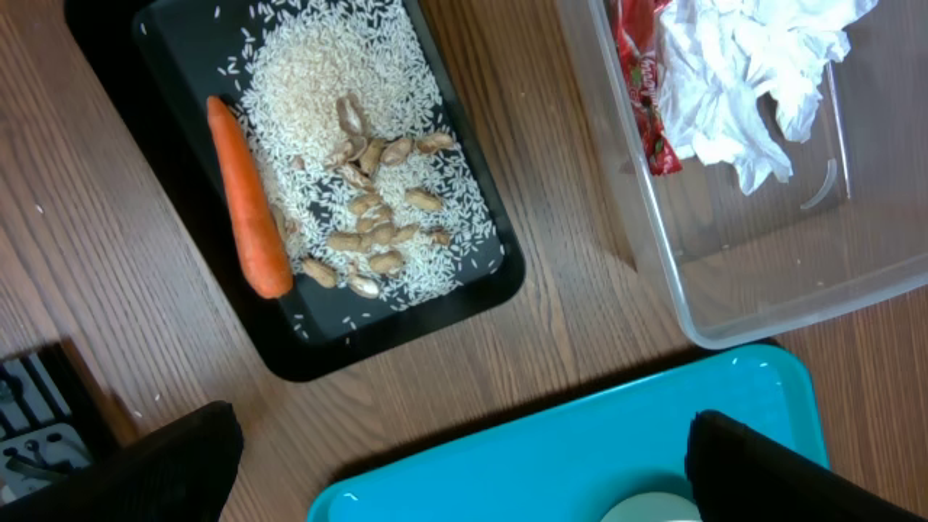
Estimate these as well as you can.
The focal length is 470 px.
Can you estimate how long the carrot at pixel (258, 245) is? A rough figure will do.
Maybe 5 in.
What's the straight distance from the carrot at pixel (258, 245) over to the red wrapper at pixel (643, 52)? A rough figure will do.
It's about 10 in.
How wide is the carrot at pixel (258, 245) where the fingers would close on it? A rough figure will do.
The carrot at pixel (258, 245): about 1 in.
